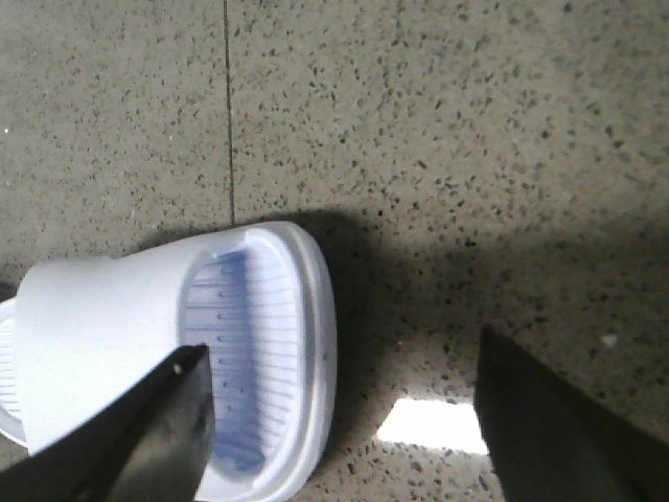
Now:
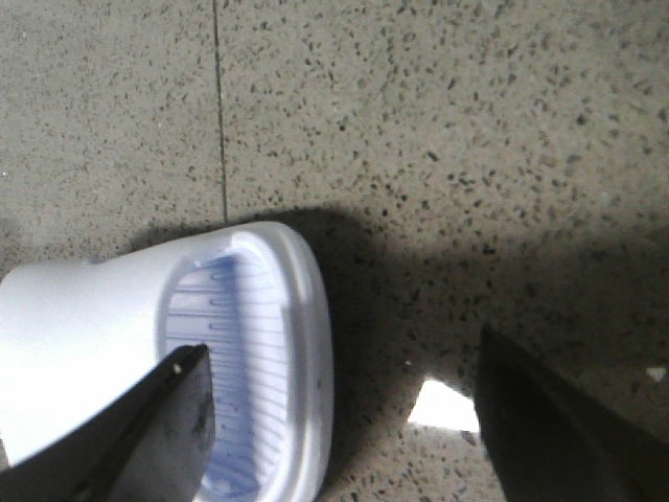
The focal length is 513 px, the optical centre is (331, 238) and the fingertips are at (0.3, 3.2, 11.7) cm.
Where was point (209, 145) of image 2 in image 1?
[218, 156]
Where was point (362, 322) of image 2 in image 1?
[359, 309]
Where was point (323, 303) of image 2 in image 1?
[329, 290]
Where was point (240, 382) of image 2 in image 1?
[247, 365]
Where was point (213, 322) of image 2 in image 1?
[222, 313]
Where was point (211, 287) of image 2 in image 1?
[221, 280]
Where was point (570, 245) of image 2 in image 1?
[537, 236]
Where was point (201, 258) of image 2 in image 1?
[218, 252]
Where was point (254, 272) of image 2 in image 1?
[264, 265]
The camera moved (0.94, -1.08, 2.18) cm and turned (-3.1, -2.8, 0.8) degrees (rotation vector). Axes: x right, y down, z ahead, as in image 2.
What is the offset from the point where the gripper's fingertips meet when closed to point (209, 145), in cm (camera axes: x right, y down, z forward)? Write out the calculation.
Same point in image 1: (218, 156)
Lens distortion: small
With the camera's turn undone = (218, 156) rotated by (3.1, 2.8, -0.8) degrees = (242, 130)
Shift in x = 242 − 209 = 33 px
Pixels from centre = 242 − 331 = -89 px
Depth = (focal length × move right − pixels from centre × move ahead) ÷ shift = (513 × 0.94 − (-89) × 2.18) ÷ 33 = (482.22 − (-194.02)) ÷ 33 = 676.24 ÷ 33 = 20.5 cm
Right of the camera = (x − centre x) × depth ÷ focal length = (209 − 331) × 20.5 ÷ 513 = -4.9 cm
Down from the camera = (y − centre y) × depth ÷ focal length = (145 − 238) × 20.5 ÷ 513 = -3.7 cm
Offset = (right, down, depth) − fingertips = (-4.9, -3.7, 20.5) − (0.3, 3.2, 11.7) = (-5.2, -6.9, 8.8) cm
If I closed now, would that point be between the fingertips? no
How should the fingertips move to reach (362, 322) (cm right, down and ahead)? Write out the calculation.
Same point in image 1: (359, 309)
Lens distortion: small
With the camera's turn undone = (359, 309) rotated by (3.1, 2.8, -0.8) degrees = (385, 281)
Shift in y = 281 − 322 = -41 px
Pixels from centre = 281 − 238 = 43 px
Depth = (focal length × move down − pixels from centre × move ahead) ÷ shift = (513 × (-1.08) − 43 × 2.18) ÷ (-41) = (-554.04 − 93.74) ÷ (-41) = -647.78 ÷ (-41) = 15.8 cm
Right of the camera = (x − centre x) × depth ÷ focal length = (362 − 331) × 15.8 ÷ 513 = 1.0 cm
Down from the camera = (y − centre y) × depth ÷ focal length = (322 − 238) × 15.8 ÷ 513 = 2.6 cm
Offset = (right, down, depth) − fingertips = (1.0, 2.6, 15.8) − (0.3, 3.2, 11.7) = (0.7, -0.6, 4.1) cm
If I closed now, would that point be between the fingertips? no
